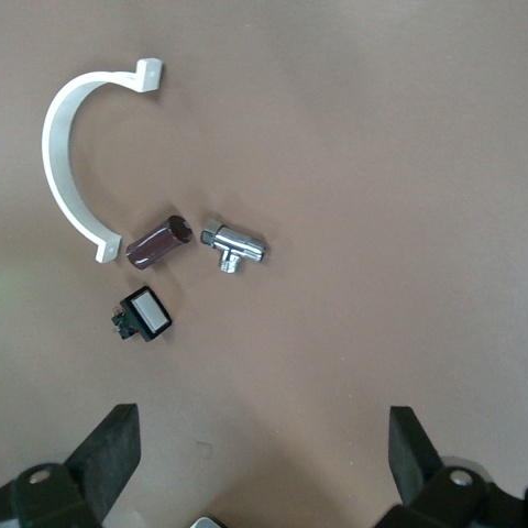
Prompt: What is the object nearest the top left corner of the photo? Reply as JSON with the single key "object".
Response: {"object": "white curved clip"}

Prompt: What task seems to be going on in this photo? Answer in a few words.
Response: Robot gripper picking up small parts

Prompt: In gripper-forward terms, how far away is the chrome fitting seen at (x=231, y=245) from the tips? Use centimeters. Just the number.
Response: 22.7

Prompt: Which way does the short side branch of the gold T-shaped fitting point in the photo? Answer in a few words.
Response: It's silver, not gold; downward.

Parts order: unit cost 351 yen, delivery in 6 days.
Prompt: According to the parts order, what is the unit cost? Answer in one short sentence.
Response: The unit cost is 351 yen.

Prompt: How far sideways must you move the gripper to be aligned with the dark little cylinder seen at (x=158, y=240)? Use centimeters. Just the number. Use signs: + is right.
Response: -11.3

